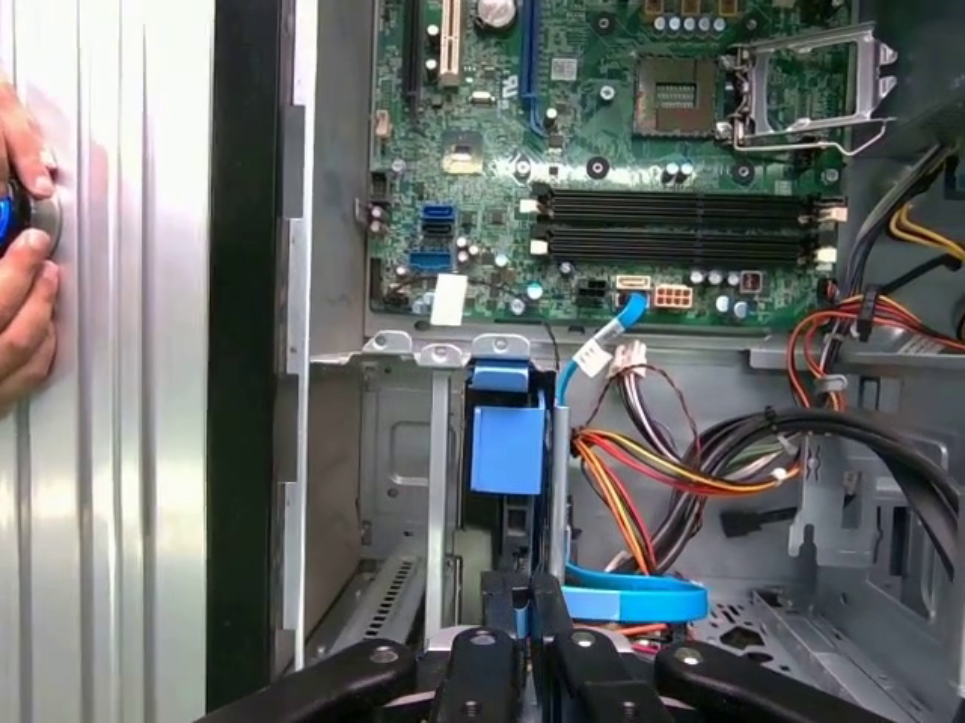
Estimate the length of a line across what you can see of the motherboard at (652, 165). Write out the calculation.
Physical size ≈ 24.4 cm
Edge pixels: (371, 165), (842, 165)
Size in the image = 842 - 371 = 471 px
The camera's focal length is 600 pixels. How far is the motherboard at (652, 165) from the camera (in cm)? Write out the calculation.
Distance from the camera = focal length * physical size / size in the image = 600 * 24.4 / 471 = 31.1 cm
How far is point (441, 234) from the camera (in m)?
0.313
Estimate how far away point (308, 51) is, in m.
0.169
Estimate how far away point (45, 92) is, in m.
0.343
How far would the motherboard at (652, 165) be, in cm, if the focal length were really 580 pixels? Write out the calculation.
Distance from the camera = focal length * physical size / size in the image = 580 * 24.4 / 471 = 30.0 cm
